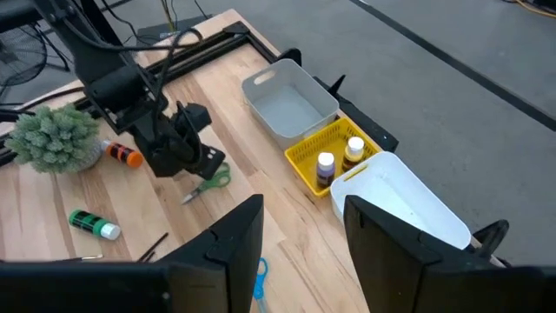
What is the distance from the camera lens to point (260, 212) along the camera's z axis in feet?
0.302

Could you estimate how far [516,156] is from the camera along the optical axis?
1.511 meters

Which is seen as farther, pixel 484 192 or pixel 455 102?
pixel 455 102

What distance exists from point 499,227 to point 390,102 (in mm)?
1428

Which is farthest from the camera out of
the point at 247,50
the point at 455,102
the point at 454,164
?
the point at 455,102

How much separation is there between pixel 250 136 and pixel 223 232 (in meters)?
0.579

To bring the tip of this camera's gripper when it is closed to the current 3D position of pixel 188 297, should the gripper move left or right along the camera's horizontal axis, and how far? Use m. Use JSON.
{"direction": "left", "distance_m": 0.023}

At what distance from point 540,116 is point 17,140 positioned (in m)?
2.310

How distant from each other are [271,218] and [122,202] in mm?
316

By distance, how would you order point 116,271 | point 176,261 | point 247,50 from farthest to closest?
point 247,50, point 176,261, point 116,271

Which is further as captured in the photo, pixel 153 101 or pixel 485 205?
pixel 485 205

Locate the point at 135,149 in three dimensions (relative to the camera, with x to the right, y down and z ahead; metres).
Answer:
(-0.333, -0.017, 0.654)

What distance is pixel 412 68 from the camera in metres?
1.896

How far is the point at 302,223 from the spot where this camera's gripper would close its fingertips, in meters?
0.439

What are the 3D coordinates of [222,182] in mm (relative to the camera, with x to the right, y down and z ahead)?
(-115, 52, 590)

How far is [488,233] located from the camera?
47.2 centimetres

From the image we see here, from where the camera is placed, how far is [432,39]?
202.0cm

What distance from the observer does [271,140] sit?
0.636 metres

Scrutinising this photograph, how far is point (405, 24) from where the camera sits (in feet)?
6.968

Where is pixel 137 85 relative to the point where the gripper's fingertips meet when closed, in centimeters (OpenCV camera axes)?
(-20.2, -11.6, 27.4)

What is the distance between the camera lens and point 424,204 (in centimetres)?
48.8

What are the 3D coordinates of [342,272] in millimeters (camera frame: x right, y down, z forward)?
(111, 198, 483)

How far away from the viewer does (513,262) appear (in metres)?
1.251

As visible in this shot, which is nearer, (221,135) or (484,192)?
(221,135)

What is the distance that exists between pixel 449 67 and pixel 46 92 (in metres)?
2.807

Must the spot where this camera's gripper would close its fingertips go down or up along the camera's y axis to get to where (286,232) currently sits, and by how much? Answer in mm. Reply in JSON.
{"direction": "down", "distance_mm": 122}

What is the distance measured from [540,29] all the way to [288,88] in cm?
234.8
